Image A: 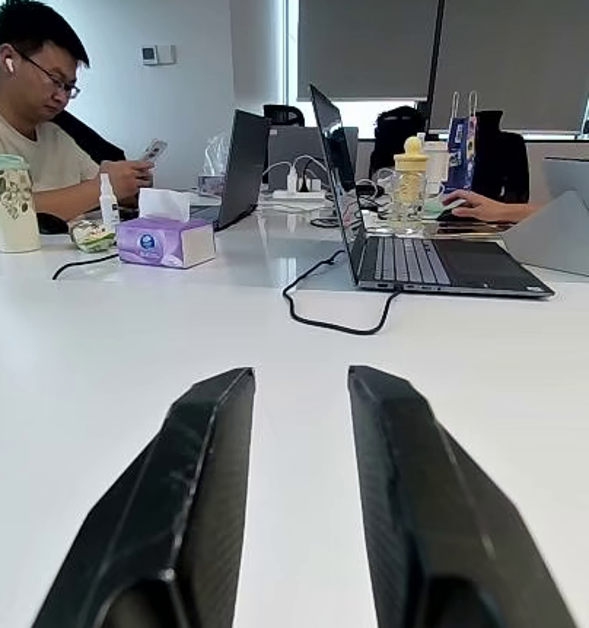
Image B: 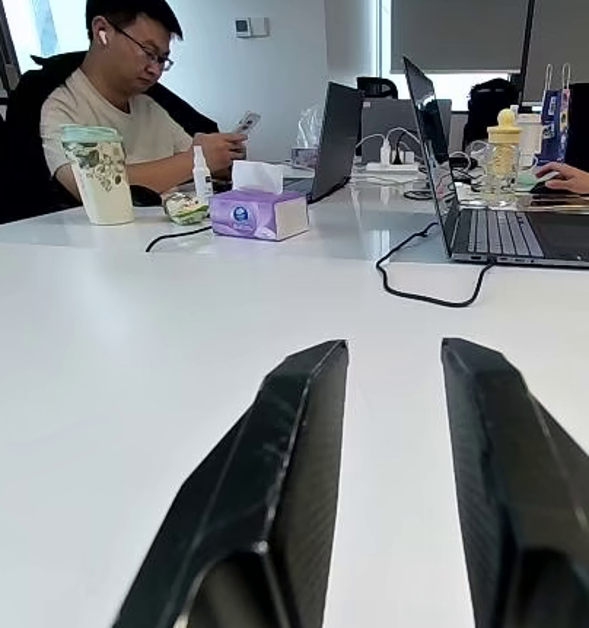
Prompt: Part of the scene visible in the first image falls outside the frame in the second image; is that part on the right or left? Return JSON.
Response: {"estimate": "right"}

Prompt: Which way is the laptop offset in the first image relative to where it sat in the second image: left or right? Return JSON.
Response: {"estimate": "left"}

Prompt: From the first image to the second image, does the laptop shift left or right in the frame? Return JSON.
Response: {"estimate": "right"}

